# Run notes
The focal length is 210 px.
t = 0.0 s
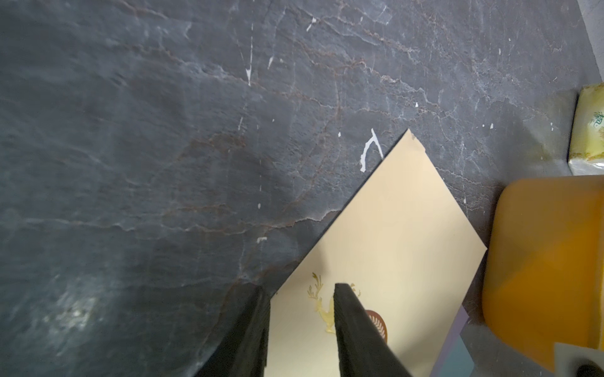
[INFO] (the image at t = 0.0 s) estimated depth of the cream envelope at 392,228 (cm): 13.4
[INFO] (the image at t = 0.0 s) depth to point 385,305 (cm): 13.1
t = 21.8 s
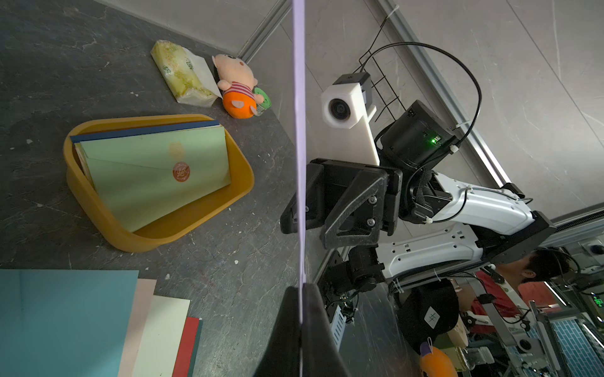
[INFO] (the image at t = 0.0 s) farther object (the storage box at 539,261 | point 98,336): storage box at 539,261
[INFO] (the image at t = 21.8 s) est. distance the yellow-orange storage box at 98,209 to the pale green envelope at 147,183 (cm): 7.1
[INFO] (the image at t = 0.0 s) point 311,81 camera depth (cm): 10.6
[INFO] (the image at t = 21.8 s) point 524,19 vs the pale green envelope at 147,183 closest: pale green envelope at 147,183
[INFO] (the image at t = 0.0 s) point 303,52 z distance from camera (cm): 10.4
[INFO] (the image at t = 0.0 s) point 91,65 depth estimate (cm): 6.8
